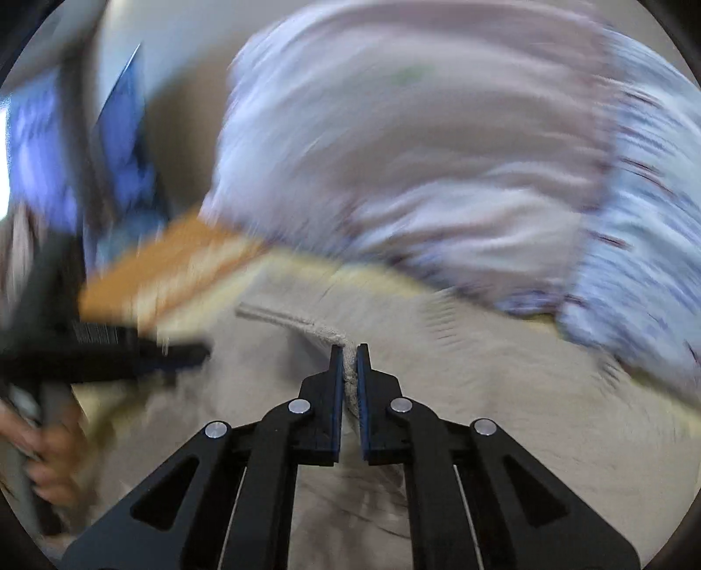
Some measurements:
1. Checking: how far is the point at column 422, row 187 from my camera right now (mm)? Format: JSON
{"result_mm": 233}
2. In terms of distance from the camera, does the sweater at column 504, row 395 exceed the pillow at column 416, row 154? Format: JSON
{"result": false}
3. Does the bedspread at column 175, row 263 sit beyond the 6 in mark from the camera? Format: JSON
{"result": true}
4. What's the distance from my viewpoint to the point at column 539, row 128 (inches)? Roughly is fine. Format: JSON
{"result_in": 6}
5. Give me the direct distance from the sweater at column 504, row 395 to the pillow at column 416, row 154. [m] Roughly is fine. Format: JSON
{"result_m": 0.21}
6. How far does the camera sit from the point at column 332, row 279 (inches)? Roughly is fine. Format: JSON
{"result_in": 11}
